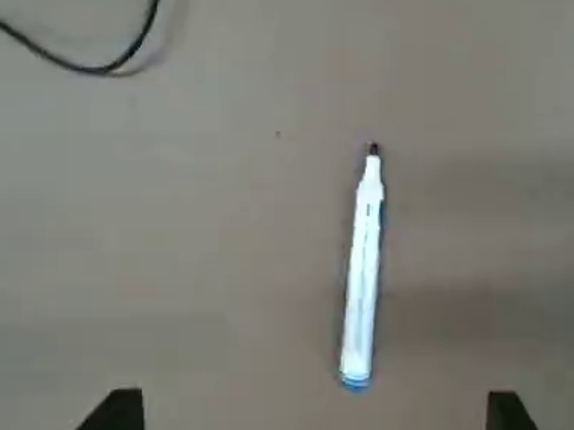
**Question:** From where this photo was taken, how far away is the marker at (360, 266)? Roughly is fine. Use a full sentence.
**Answer:** The estimated depth of the marker at (360, 266) from the camera is 324 mm.

**Question:** From where this photo was taken, how far away is the spot at pixel (171, 39)? Roughly is fine. Use a full sentence.
**Answer:** The estimated depth of the spot at pixel (171, 39) from the camera is 327 mm.

**Question:** From where this photo was taken, how far away is the spot at pixel (349, 154)? Roughly is fine. Use a full sentence.
**Answer:** The estimated depth of the spot at pixel (349, 154) from the camera is 321 mm.

**Question:** From where this photo was taken, how far away is the spot at pixel (82, 68)? Roughly is fine. Use a full sentence.
**Answer:** The estimated depth of the spot at pixel (82, 68) from the camera is 335 mm.

